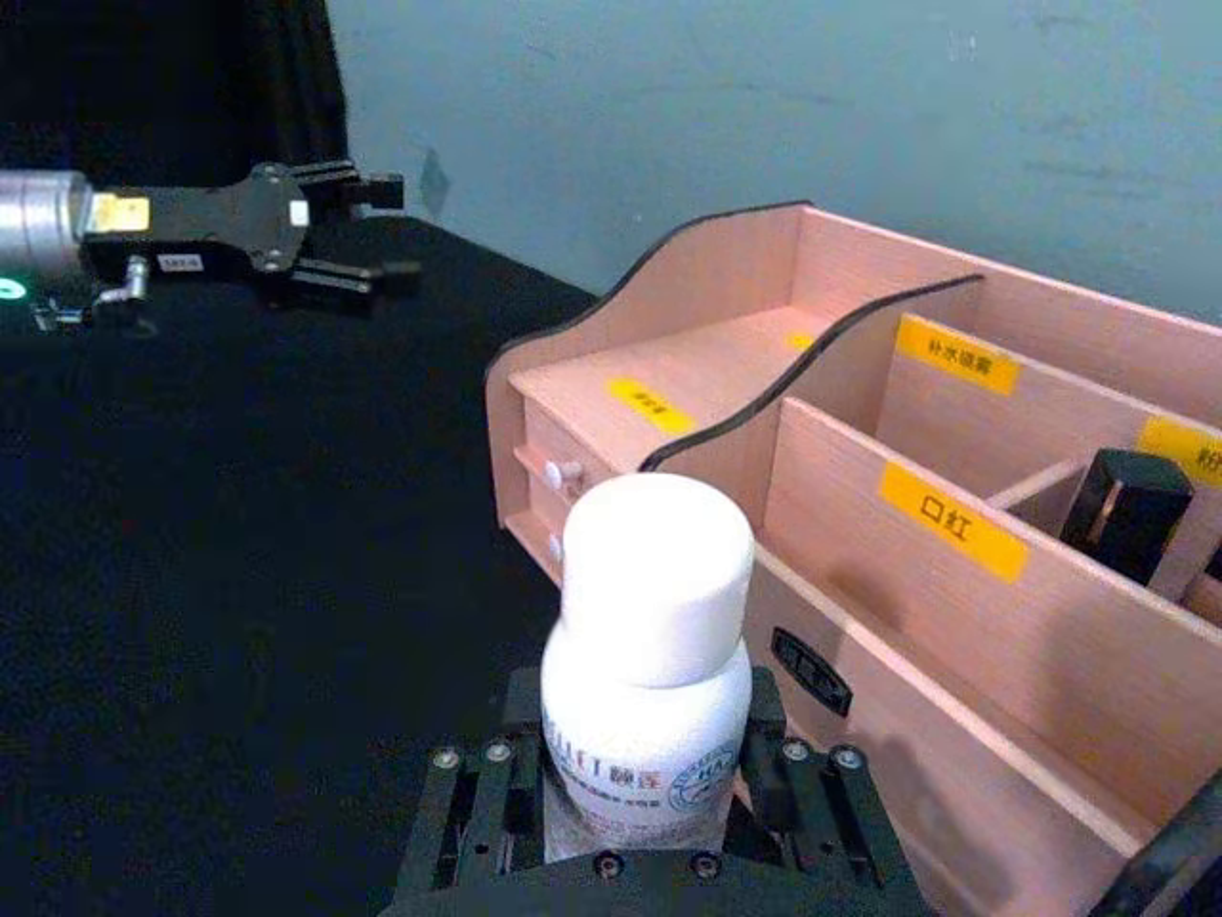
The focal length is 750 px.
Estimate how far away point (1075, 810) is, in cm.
15.1
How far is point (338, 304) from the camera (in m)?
0.363
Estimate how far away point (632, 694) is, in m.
0.129
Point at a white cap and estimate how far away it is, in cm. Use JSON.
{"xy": [659, 549], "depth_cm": 12.4}
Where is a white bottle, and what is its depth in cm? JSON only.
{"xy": [646, 669], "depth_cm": 12.6}
